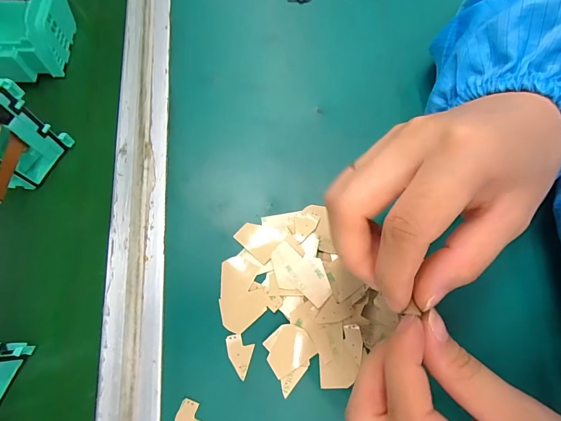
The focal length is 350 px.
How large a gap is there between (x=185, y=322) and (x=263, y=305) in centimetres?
5.2

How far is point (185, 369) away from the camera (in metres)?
0.218

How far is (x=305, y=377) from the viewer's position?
218 millimetres

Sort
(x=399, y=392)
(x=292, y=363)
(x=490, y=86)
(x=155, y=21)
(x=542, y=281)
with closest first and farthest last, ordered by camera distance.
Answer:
(x=399, y=392)
(x=490, y=86)
(x=292, y=363)
(x=542, y=281)
(x=155, y=21)

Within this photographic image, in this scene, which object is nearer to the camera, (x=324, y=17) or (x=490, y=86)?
(x=490, y=86)

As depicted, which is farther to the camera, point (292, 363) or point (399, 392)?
point (292, 363)

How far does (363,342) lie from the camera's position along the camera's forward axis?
0.737ft

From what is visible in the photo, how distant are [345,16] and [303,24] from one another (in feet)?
0.132

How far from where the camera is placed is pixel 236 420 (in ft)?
0.686

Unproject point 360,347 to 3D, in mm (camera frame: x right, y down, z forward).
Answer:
(51, 87, 222)

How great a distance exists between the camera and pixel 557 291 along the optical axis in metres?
0.240

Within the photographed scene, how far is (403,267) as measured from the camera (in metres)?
0.139

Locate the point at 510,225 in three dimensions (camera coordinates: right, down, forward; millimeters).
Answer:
(96, 6, 147)

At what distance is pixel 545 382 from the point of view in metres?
0.232

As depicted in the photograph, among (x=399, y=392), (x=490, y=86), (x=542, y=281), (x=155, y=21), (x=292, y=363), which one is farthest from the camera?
(x=155, y=21)

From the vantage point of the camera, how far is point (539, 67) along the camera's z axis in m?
0.176

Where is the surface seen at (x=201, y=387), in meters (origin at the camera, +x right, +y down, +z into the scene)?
(-0.048, 0.108, 0.214)

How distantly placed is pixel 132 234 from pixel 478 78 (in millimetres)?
233

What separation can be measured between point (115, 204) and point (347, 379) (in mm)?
195

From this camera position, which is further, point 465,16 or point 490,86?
point 465,16

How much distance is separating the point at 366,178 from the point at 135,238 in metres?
0.169

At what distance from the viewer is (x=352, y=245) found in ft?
0.494

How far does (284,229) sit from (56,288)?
17.8cm
